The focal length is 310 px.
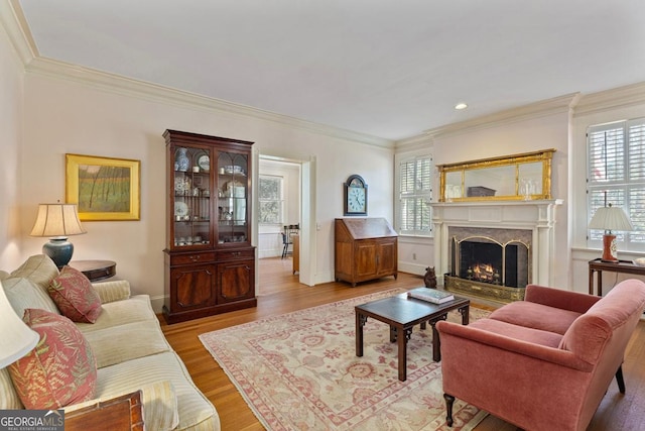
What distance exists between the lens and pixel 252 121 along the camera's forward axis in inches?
176

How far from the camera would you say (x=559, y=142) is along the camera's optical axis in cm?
401

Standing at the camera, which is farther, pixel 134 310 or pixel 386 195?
pixel 386 195

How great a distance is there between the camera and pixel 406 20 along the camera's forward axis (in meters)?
2.35

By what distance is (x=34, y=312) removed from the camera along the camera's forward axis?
4.28ft

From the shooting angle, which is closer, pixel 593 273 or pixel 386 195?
pixel 593 273

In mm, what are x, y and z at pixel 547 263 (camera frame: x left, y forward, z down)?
(-2961, 4023, 636)

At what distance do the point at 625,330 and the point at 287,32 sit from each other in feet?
9.89

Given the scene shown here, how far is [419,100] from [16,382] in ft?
14.2

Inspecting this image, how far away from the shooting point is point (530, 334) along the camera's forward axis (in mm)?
2023

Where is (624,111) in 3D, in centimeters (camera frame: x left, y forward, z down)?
(-365, 370, -126)

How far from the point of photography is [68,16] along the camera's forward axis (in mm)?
2357

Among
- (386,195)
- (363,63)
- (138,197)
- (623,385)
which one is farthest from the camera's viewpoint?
(386,195)

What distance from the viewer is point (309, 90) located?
3.69 metres

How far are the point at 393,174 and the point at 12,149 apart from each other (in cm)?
567

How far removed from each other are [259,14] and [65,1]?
137cm

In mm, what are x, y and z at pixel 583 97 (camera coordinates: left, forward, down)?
(-3317, 3896, -1501)

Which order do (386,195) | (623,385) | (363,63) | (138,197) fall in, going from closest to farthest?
(623,385) < (363,63) < (138,197) < (386,195)

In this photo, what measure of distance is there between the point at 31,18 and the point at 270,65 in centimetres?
187

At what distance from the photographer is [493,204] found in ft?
14.8

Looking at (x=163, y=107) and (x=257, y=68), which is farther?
(x=163, y=107)

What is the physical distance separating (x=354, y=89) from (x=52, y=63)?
312 centimetres

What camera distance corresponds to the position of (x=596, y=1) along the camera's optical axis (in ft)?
7.00
